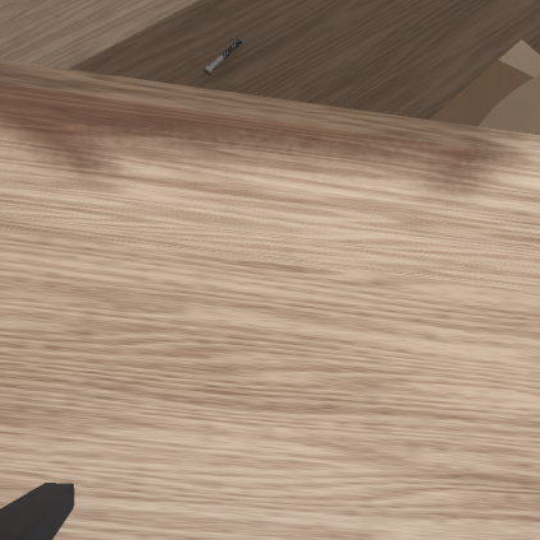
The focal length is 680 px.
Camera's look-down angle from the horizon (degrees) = 70
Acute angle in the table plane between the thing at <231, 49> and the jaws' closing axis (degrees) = 54
